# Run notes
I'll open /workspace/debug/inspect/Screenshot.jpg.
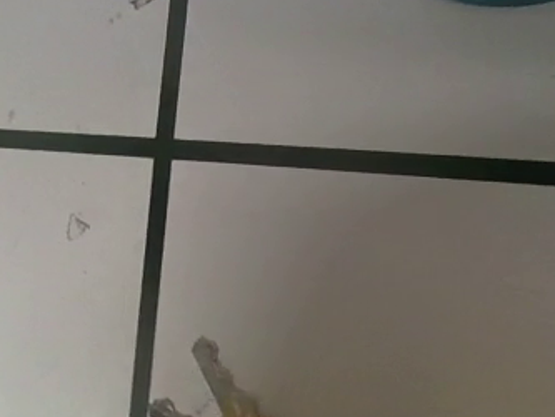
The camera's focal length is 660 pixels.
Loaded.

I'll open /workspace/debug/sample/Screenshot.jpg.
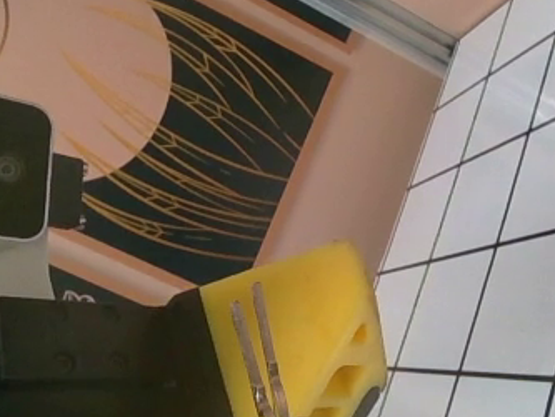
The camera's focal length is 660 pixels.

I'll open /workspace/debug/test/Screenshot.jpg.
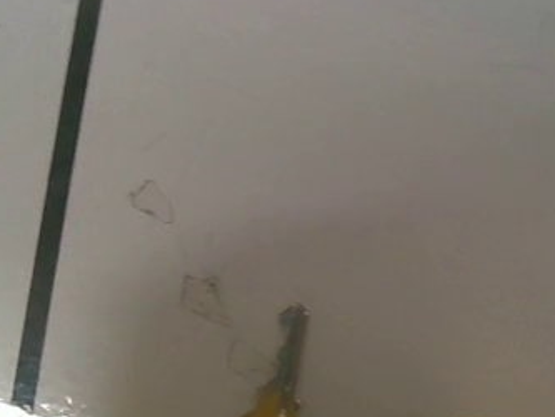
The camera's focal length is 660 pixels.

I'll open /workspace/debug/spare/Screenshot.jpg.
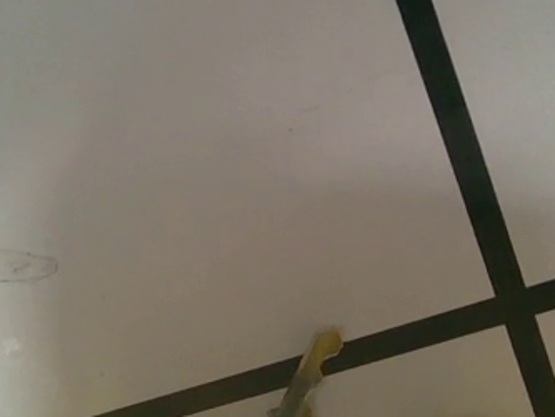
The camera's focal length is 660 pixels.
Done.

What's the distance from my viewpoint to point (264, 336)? Depth: 0.090 meters.
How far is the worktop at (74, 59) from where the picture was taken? I'd say 0.084 meters.
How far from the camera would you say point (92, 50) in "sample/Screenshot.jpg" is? Roughly 0.731 meters from the viewpoint.
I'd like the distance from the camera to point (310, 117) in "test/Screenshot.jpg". Approximately 0.104 meters.
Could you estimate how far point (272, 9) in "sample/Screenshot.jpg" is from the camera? Point (272, 9) in "sample/Screenshot.jpg" sits about 0.805 meters away.
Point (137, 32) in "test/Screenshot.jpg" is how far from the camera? It's roughly 0.106 meters from the lens.
